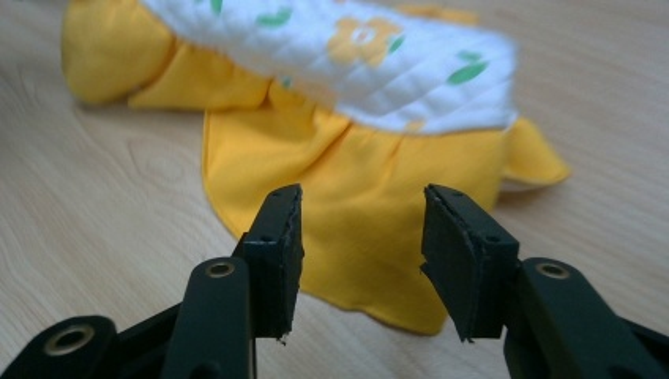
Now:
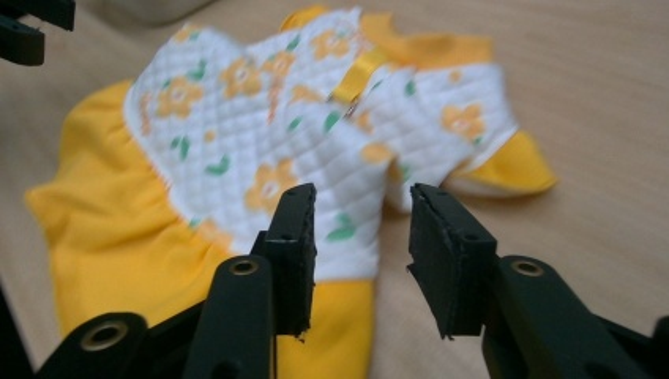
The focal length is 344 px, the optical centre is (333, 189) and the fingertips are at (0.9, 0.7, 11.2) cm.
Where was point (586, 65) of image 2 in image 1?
[558, 46]
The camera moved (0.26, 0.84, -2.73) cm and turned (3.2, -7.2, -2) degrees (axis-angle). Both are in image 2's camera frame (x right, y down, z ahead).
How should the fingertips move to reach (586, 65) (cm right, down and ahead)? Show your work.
In image 1: (558, 46)
Lens distortion: small
Without the rotation = (558, 46) rotated by (-3.2, 7.2, 2) degrees = (625, 65)
Shift in x = 625 − 586 = 39 px
Pixels from centre = 625 − 333 = 292 px
Depth = (focal length × move right − pixels from centre × move ahead) ÷ shift = (344 × 0.26 − 292 × (-2.73)) ÷ 39 = (89.44 − (-797.16)) ÷ 39 = 886.6 ÷ 39 = 22.7 cm
Right of the camera = (x − centre x) × depth ÷ focal length = (586 − 333) × 22.7 ÷ 344 = 16.7 cm
Down from the camera = (y − centre y) × depth ÷ focal length = (65 − 189) × 22.7 ÷ 344 = -8.2 cm
Offset = (right, down, depth) − fingertips = (16.7, -8.2, 22.7) − (0.9, 0.7, 11.2) = (15.8, -8.9, 11.5) cm
Between the fingers? no
